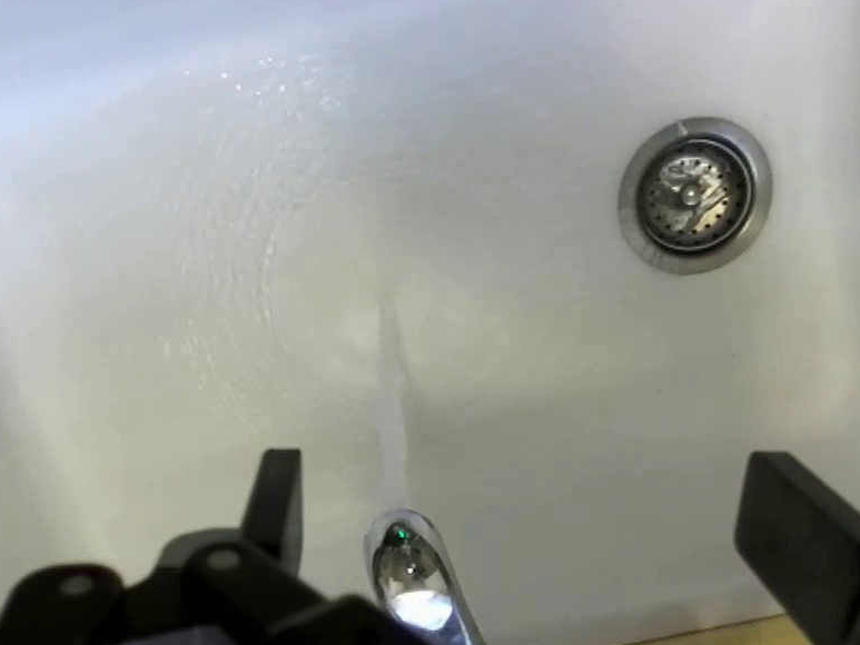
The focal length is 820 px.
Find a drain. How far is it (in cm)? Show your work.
Pixel: (697, 187)
Endpoints: (695, 118), (695, 273)
Apparent size = 273 − 118 = 155 px
Physical size ≈ 11.1 cm
Distance from the camera = focal length × physical size ÷ apparent size = 820 × 11.1 ÷ 155 = 58.7 cm
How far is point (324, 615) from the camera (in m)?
0.095
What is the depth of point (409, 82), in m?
0.575
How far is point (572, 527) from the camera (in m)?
0.649
